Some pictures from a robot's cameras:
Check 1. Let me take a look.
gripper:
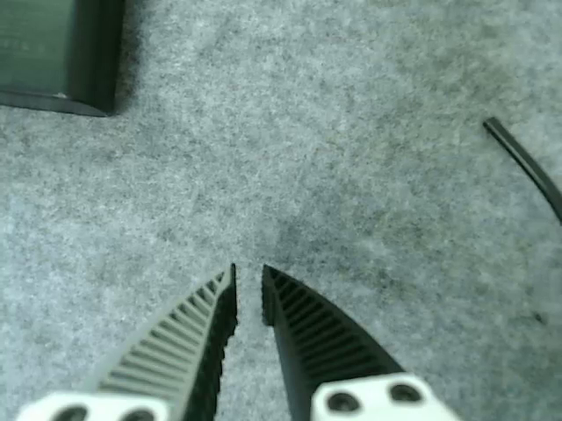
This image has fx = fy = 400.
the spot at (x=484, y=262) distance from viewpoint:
14.2 centimeters
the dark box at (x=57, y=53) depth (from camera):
11.8 centimeters
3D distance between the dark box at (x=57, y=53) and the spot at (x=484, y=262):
15.4 centimeters
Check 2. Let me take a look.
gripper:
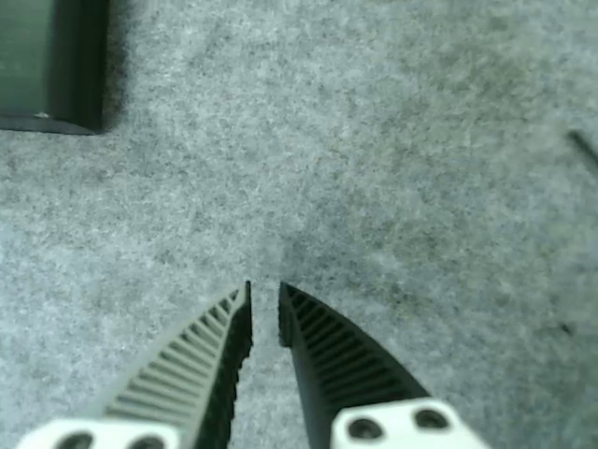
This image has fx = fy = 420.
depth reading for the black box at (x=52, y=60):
12.0 centimeters
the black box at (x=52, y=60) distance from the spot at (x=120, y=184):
4.1 centimeters
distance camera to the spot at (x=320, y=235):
14.1 centimeters
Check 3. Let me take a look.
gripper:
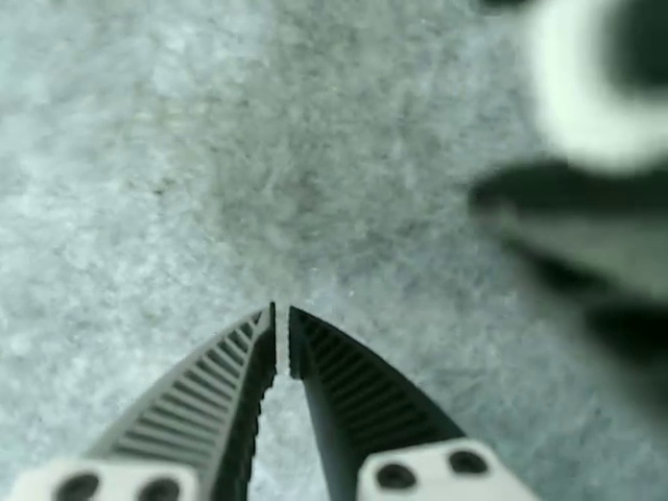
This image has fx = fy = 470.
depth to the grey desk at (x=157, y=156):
13.1 centimeters
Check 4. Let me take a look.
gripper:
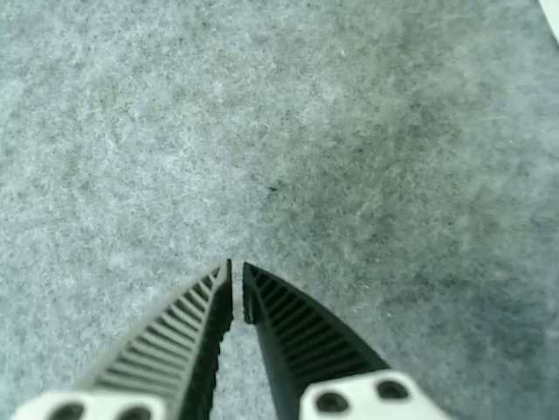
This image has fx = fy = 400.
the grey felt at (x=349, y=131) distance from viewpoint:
14.3 centimeters
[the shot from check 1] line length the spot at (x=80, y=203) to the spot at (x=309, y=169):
8.2 centimeters
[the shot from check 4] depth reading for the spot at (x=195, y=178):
15.5 centimeters
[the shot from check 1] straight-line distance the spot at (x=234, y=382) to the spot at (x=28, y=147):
11.1 centimeters
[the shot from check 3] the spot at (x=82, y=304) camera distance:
14.4 centimeters
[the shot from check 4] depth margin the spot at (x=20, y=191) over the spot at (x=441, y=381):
4.0 centimeters
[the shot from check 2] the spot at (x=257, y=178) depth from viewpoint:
14.0 centimeters
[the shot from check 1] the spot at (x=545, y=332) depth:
14.3 centimeters
